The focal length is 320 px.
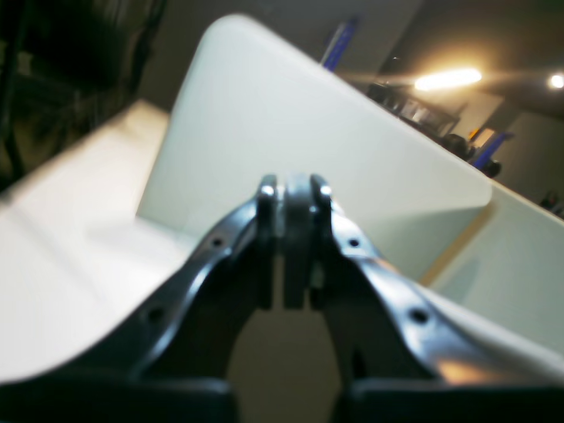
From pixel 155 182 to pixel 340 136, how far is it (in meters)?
0.403

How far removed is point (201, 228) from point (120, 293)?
0.756ft

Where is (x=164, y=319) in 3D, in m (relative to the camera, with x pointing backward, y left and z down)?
(-0.061, 0.022, 0.021)

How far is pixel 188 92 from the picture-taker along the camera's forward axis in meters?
0.605

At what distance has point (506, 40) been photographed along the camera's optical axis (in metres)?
3.422

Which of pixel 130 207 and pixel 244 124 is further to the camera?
pixel 130 207

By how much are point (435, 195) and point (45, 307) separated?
79.4cm

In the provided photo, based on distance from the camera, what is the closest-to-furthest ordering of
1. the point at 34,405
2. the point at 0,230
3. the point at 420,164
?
1. the point at 34,405
2. the point at 0,230
3. the point at 420,164

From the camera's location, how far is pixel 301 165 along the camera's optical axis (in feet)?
2.268

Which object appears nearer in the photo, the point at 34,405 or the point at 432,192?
the point at 34,405

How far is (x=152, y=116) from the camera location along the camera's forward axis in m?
1.453

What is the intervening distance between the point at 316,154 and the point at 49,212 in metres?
0.558

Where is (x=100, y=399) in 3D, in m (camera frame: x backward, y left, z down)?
(-0.039, 0.022, 0.023)

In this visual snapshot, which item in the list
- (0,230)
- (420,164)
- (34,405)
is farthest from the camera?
(420,164)

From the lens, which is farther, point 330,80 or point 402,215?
point 402,215

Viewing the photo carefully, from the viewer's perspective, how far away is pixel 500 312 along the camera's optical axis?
2.369ft

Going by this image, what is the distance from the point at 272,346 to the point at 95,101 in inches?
32.13

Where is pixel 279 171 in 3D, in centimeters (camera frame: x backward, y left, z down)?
(-69.1, 0.5, -8.7)

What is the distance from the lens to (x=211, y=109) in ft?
2.038

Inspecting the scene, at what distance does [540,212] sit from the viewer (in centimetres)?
73.3

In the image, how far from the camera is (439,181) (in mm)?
740

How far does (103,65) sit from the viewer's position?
0.971m

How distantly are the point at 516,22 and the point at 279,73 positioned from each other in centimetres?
403.3
